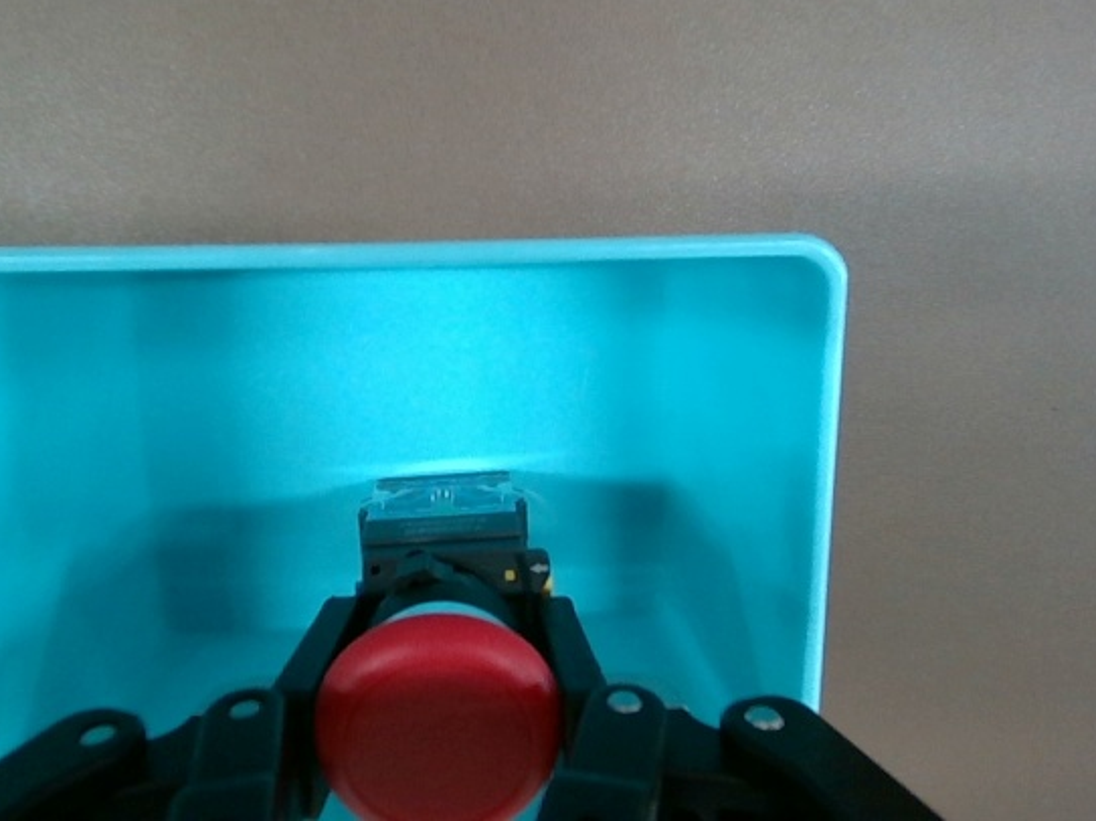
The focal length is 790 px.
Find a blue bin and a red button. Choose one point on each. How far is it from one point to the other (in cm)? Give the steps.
Blue bin: at (140, 437), depth ≈ 18.6 cm
Red button: at (437, 718), depth ≈ 11.5 cm
Gap in the image plane ≈ 8.3 cm
Depth gap = 18.6 - 11.5 = 7.1 cm
Straight-line distance = √(gap in the image plane² + depth gap²) = √(8.3² + 7.1²) = 10.9 cm
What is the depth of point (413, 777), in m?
0.115
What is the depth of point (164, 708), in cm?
17.0
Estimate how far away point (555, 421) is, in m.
0.194
